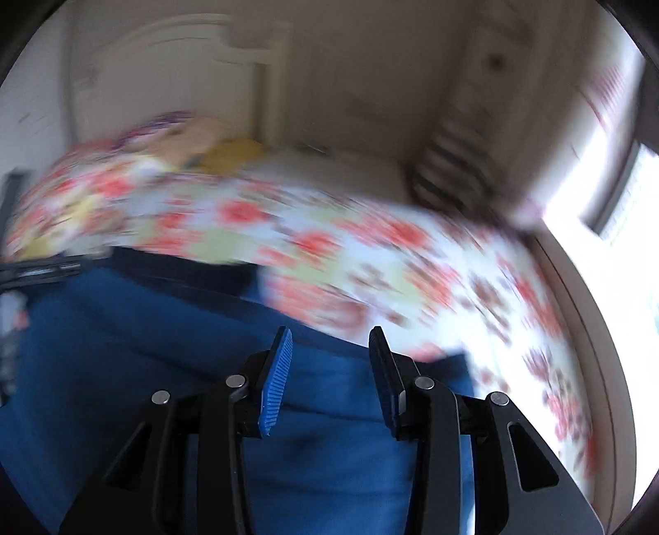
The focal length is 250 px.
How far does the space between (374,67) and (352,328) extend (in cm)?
99.4

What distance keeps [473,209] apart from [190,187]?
2.282 feet

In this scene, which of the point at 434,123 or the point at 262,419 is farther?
the point at 434,123

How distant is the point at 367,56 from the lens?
702mm

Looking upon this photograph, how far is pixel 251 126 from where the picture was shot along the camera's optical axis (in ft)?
3.06

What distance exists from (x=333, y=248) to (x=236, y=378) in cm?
22.8

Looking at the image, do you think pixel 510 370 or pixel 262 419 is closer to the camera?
pixel 262 419

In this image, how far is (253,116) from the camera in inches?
35.44

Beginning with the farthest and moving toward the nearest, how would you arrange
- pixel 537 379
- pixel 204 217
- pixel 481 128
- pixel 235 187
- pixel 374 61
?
1. pixel 374 61
2. pixel 481 128
3. pixel 235 187
4. pixel 204 217
5. pixel 537 379

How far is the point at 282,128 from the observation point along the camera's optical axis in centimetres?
93.6

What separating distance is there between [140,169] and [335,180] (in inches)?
22.34

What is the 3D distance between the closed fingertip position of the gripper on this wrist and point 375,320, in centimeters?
10.7

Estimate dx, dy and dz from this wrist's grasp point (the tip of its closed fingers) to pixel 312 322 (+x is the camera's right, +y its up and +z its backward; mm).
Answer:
(-17, -7, -88)

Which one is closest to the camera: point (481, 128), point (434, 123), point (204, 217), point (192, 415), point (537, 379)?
point (192, 415)

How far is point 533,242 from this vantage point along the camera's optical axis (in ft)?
1.25

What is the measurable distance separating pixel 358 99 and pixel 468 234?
79.3 centimetres

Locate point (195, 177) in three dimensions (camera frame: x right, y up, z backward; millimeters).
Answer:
(-240, 167, -379)

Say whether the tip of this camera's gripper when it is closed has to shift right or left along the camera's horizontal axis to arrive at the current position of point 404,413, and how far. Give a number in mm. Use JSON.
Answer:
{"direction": "right", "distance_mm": 22}

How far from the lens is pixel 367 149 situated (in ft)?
3.23

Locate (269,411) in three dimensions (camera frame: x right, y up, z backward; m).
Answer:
(-0.020, -0.045, -0.071)

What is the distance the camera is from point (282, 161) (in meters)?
0.84

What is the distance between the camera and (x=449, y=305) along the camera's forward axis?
0.25 m

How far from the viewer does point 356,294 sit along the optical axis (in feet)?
0.81

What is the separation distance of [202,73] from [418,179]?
3.368 ft

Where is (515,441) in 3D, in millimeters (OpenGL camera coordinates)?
(55, -50, -48)

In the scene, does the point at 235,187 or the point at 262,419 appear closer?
the point at 262,419

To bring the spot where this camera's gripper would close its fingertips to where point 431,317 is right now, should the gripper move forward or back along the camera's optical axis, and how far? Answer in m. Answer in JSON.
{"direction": "forward", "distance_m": 0.110}
